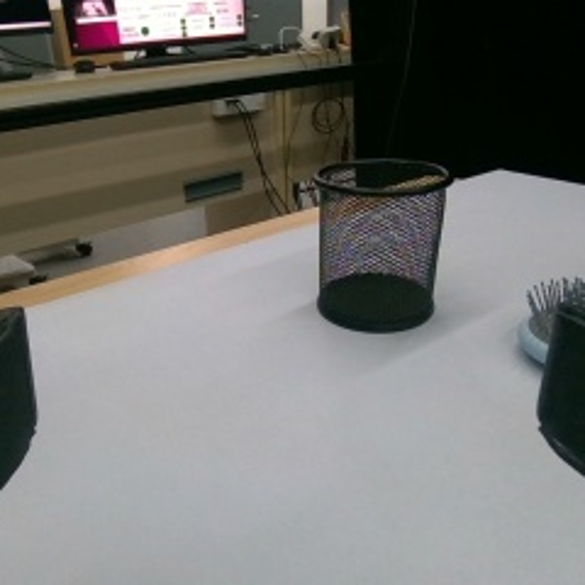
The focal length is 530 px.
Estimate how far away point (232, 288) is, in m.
0.44
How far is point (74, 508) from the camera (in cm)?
24.1
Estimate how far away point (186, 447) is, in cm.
27.1
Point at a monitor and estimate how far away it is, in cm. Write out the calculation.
Position in the image: (113, 25)
Endpoints: (67, 28), (244, 28)
Span in pixels = 244 − 67 = 177 px
Physical span ≈ 60.4 cm
Distance from the camera = focal length × physical span ÷ span in pixels = 530 × 60.4 ÷ 177 = 180.9 cm
